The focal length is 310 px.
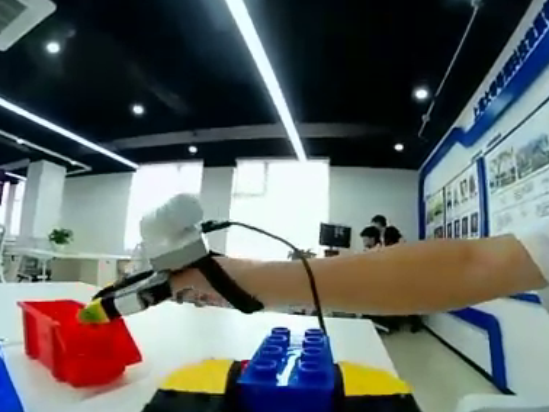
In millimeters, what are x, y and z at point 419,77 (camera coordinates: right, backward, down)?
(1598, -2938, -1448)

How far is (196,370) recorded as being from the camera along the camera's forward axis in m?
0.092

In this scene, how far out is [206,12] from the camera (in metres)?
2.194

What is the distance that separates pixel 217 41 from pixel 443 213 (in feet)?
10.910

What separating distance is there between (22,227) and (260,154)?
15.759 feet

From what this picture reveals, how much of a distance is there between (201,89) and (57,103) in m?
2.109

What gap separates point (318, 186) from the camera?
16.252 ft

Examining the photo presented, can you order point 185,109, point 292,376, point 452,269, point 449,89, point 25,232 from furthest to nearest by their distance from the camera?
point 25,232
point 185,109
point 449,89
point 452,269
point 292,376

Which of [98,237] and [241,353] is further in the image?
[98,237]

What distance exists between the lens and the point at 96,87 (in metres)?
3.120

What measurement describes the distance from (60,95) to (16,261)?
8.729 feet

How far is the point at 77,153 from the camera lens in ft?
15.663

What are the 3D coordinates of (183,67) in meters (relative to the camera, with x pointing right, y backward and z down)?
(-0.968, -2.966, -1.500)

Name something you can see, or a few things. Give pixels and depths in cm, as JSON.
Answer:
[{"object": "red bin", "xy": [83, 343], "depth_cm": 31.3}]

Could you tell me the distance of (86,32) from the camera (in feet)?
7.107

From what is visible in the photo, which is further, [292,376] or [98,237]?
[98,237]

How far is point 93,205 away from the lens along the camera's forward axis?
5.253 meters

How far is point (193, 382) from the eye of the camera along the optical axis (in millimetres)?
83
